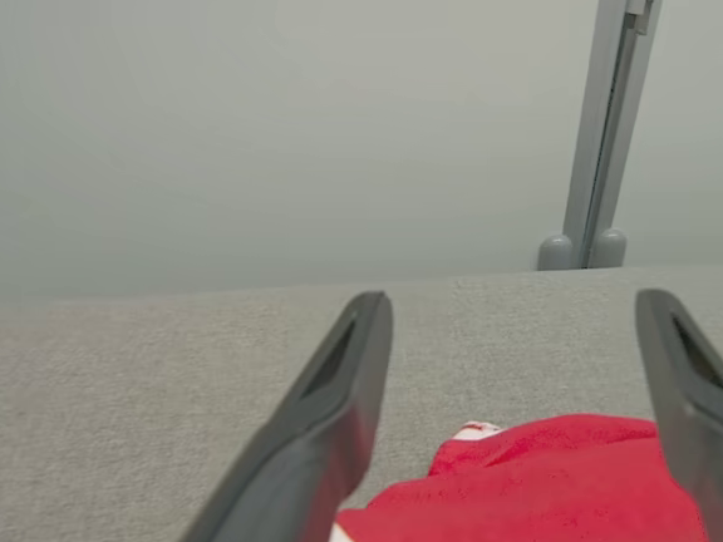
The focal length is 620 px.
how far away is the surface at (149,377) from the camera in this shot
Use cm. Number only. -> 32
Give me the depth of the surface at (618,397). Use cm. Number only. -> 28
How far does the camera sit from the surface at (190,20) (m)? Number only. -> 0.57
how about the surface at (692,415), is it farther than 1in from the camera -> Yes
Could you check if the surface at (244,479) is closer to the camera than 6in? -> Yes
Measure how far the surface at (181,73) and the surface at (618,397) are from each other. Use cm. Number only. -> 48
